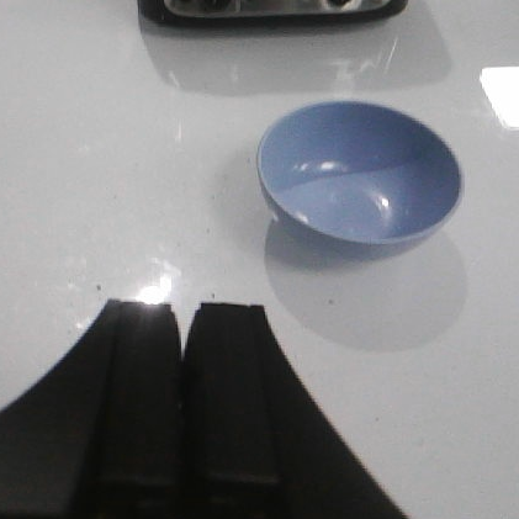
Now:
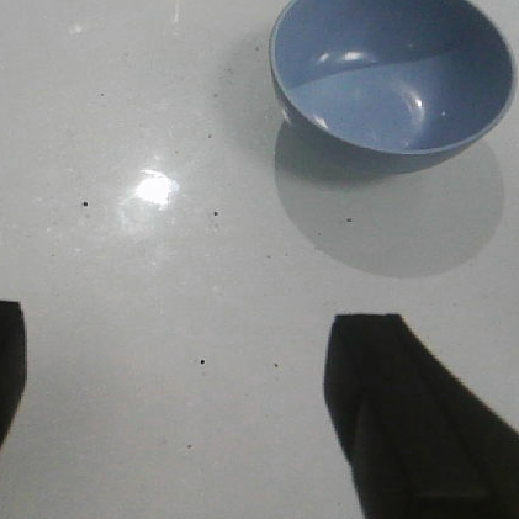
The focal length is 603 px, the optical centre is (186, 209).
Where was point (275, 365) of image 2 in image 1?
hidden
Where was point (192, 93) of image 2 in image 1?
[193, 196]
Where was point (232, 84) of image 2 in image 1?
[226, 189]
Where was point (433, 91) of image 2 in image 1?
[397, 194]
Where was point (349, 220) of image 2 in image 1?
[331, 302]
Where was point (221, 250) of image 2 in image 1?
hidden
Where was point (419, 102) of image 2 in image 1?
[386, 202]
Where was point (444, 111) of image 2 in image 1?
[407, 209]
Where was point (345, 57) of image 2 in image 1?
[321, 167]
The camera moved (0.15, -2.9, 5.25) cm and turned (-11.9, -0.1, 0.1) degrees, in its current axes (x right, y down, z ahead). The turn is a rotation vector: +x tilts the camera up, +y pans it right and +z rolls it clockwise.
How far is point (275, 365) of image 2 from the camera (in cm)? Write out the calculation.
Match in image 1: hidden, so can't triangulate
Depth by eye ~ 31.4 cm
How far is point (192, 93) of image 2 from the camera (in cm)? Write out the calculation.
Match in image 1: (193, 196)
Lens distortion: small
Corrected for the turn = (193, 196) rotated by (11.9, 0.1, -0.1) degrees = (194, 68)
Shift in y = 68 - 93 = -25 px
Pixels from centre = 68 - 209 = -141 px
Depth = (focal length * move down - pixels from centre * move ahead) / shift = (603 * (-2.9) - (-141) * 5.25) / (-25) = (-1748.7 - (-740.25)) / (-25) = -1008.45 / (-25) = 40.3 cm
